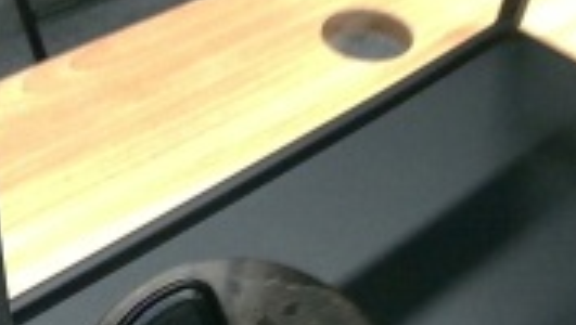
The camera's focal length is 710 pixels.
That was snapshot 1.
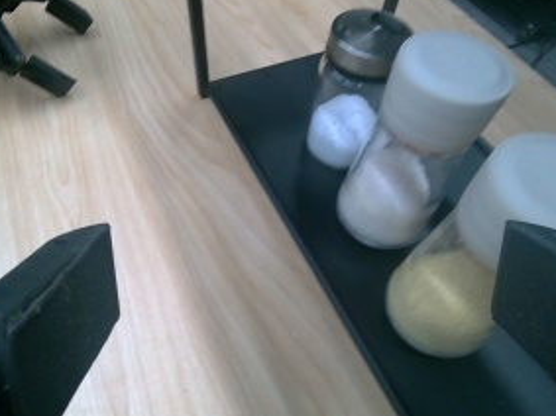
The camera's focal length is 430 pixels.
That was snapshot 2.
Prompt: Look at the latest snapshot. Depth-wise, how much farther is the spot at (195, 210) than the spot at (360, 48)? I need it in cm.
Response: 6 cm

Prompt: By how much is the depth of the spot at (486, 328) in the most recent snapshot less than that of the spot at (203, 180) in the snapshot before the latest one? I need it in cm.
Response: 6 cm

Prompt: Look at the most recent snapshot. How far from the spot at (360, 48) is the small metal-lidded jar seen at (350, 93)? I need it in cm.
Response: 3 cm

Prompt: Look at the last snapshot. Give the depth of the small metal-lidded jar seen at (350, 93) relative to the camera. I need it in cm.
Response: 29 cm

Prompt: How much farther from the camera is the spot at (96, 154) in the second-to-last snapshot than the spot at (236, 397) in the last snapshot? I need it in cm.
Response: 5 cm

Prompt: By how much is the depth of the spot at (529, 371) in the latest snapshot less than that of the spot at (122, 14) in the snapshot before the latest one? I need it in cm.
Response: 153 cm

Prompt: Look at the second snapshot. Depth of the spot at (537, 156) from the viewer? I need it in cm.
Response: 18 cm

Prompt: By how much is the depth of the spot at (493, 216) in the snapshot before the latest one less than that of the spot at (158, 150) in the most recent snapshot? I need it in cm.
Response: 8 cm

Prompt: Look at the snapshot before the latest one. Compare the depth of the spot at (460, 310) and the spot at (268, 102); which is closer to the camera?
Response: The spot at (460, 310)

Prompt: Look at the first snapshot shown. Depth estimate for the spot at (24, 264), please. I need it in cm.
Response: 26 cm

